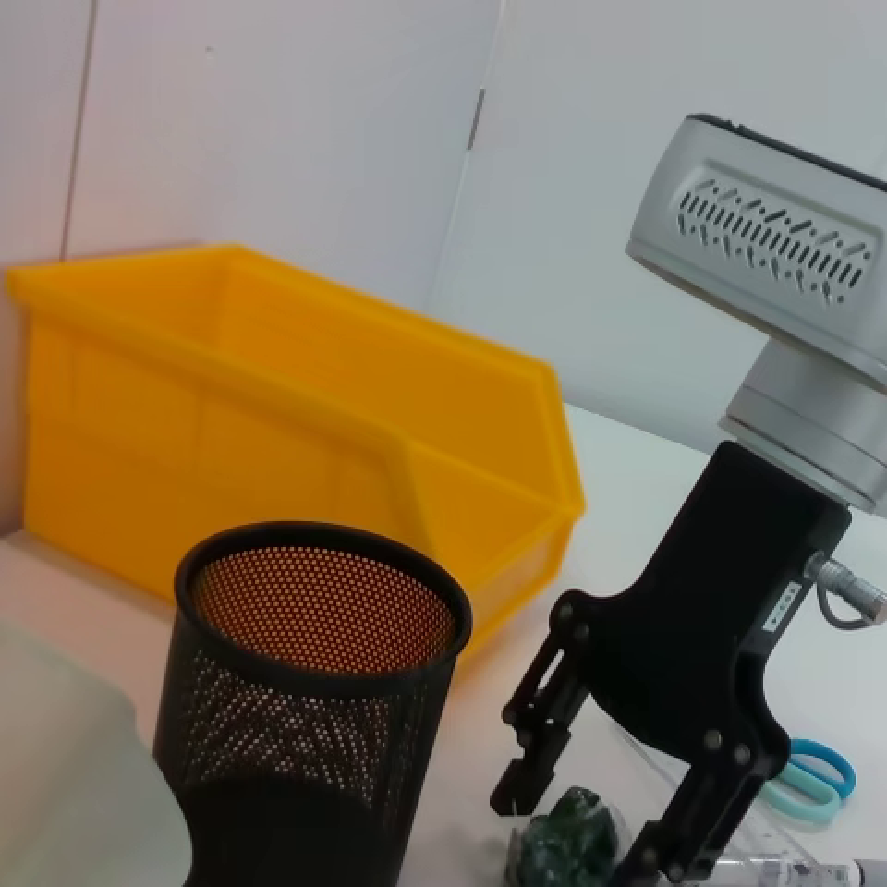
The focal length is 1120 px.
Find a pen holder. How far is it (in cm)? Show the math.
Location: (316, 723)
Edges: (161, 693), (437, 727)
Size in pixels = sqrt((437 - 161)^2 + (727 - 693)^2) = 278 px
True size: about 7.6 cm
Distance from the camera = focal length * true size / size in pixels = 1120 * 7.6 / 278 = 30.6 cm
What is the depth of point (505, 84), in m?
0.808
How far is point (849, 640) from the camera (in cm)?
61.2
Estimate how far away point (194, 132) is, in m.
0.525
